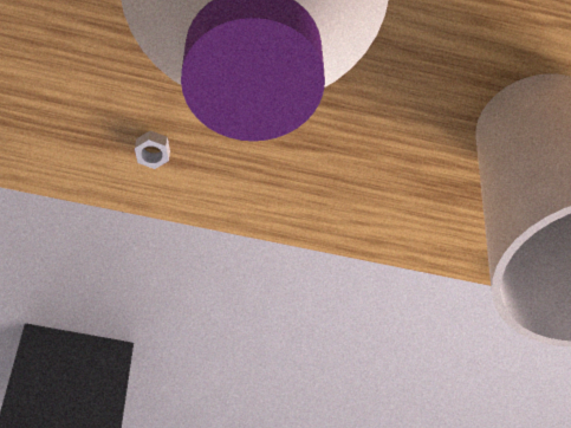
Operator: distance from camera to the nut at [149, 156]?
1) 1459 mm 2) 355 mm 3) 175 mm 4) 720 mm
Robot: 2
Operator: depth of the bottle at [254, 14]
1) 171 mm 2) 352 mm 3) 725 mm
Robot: 1
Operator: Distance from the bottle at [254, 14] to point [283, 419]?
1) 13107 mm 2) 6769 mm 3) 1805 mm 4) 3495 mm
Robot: 3
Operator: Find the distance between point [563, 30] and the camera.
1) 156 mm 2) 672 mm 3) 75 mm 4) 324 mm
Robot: 4
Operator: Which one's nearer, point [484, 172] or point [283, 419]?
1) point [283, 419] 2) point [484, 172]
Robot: 2
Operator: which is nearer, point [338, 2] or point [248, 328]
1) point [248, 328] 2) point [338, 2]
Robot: 2
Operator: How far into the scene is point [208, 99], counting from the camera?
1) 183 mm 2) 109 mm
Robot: 1
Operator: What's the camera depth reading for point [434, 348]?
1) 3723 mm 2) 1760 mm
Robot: 2
